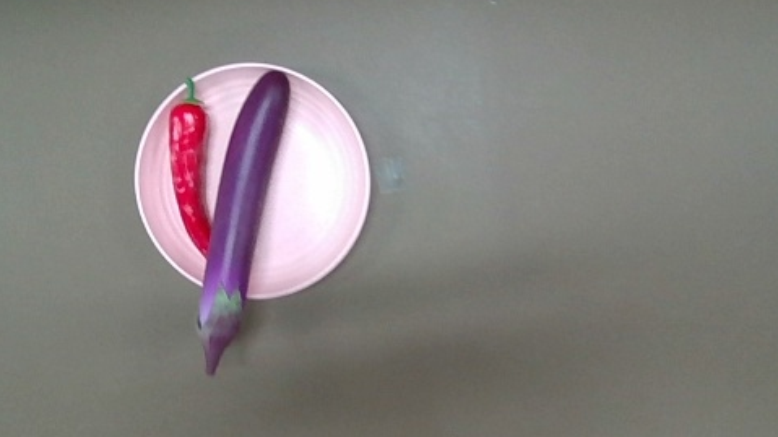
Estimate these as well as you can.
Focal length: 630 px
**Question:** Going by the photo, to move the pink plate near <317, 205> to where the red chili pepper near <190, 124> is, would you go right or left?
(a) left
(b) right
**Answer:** a

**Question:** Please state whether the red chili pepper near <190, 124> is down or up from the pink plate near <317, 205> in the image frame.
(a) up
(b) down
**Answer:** a

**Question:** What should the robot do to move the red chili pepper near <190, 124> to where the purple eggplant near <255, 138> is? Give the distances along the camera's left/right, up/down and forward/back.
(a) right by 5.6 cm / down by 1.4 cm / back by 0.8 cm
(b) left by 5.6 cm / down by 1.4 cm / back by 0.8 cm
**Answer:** a

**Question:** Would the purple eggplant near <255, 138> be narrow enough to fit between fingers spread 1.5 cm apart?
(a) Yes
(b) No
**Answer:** b

